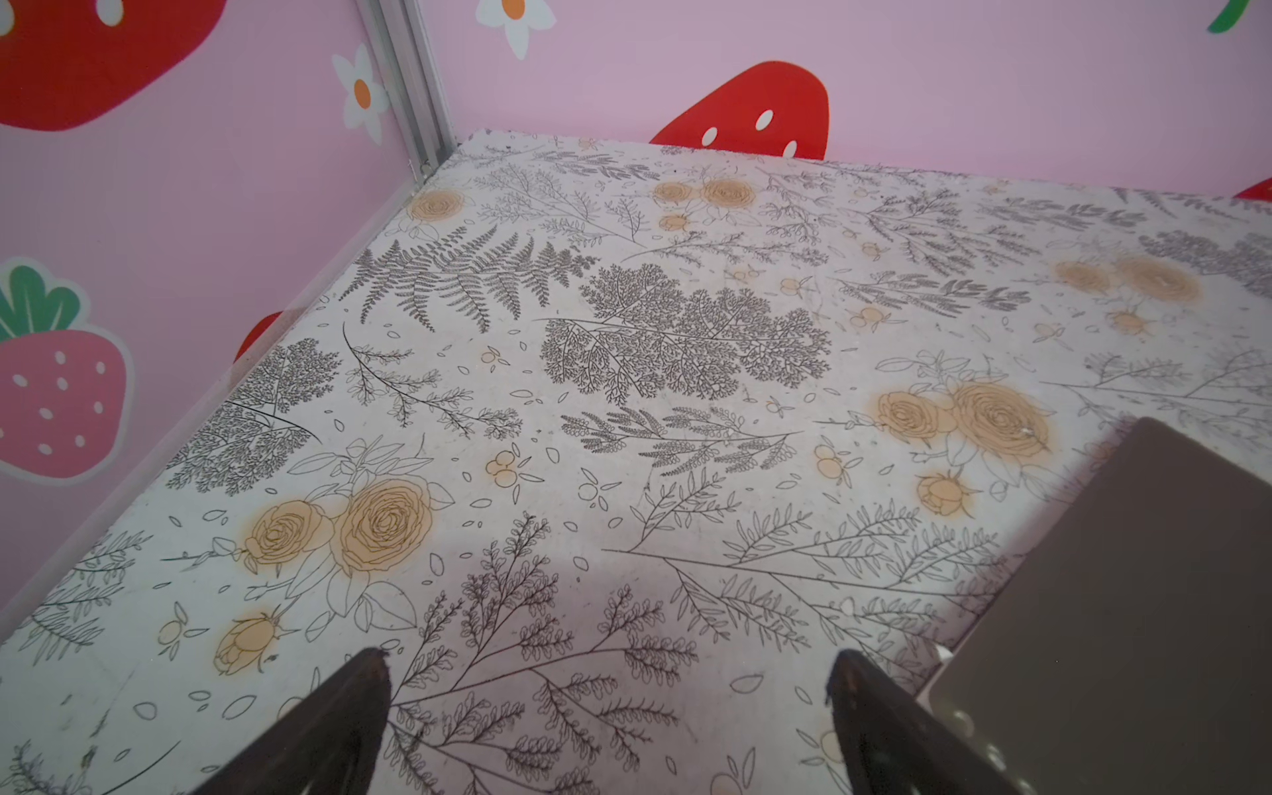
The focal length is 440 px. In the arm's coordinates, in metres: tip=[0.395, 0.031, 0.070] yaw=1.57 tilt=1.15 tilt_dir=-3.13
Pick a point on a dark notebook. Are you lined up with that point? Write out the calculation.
Dark notebook: at (1134, 591)
Spot straight below the gripper: (626, 710)
Error right in the picture ~ 0.172 m
Error up in the picture ~ 0.030 m
Picture right, in the arm's axes = (cos(yaw), sin(yaw)) = (cos(1.57), sin(1.57)) = (0.001, 1.000)
Picture up, in the arm's axes = (-sin(yaw), cos(yaw)) = (-1.000, 0.001)
Move = error right * picture right + error up * picture up = 0.172 * (0.001, 1.000) + 0.030 * (-1.000, 0.001) = (-0.030, 0.172) m
Target = tip + move = (0.395, 0.031) + (-0.030, 0.172) = (0.365, 0.203) m
Length of the move = sqrt((-0.030)**2 + 0.172**2) = 0.175 m
Lined up (within 0.02 m)? 0.175 >= 0.02, so no
